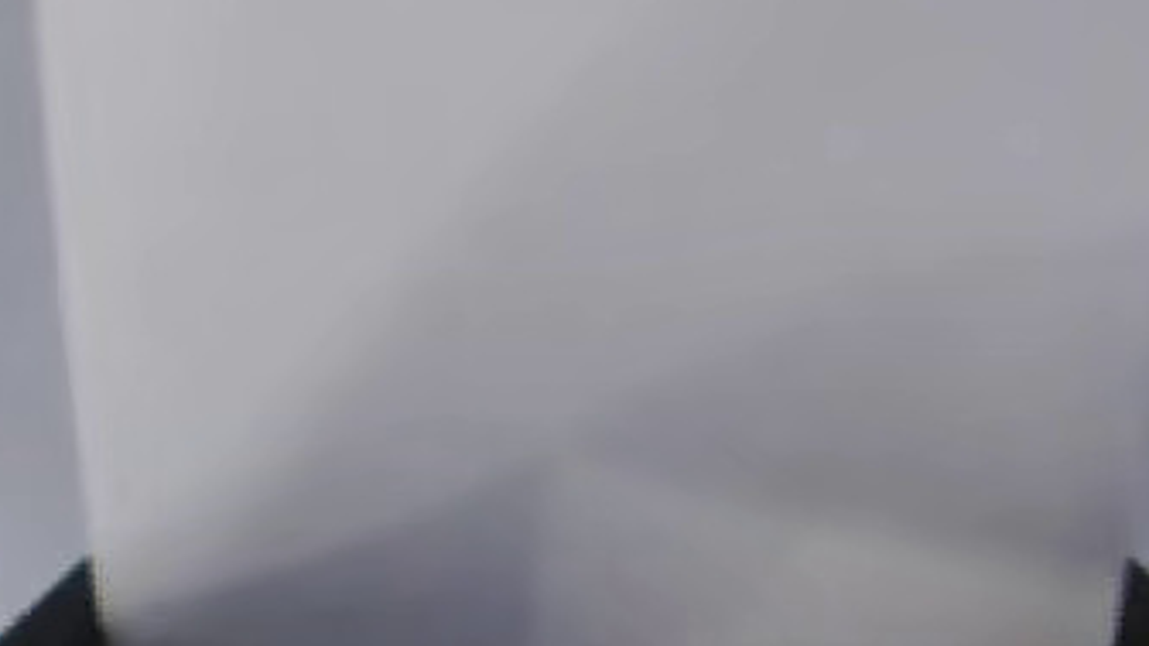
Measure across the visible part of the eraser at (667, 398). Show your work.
Real size ~ 6.0 cm
Endpoints: (76, 398), (1143, 398)
Apparent size = 1143 - 76 = 1067 px
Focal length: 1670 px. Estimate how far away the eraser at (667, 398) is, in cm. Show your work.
Depth = focal length * real size / apparent size = 1670 * 6.0 / 1067 = 9.4 cm
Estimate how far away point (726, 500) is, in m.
0.097
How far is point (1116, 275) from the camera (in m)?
0.092
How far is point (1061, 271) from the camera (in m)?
0.092
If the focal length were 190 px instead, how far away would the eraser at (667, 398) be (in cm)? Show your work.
Depth = focal length * real size / apparent size = 190 * 6.0 / 1067 = 1.1 cm
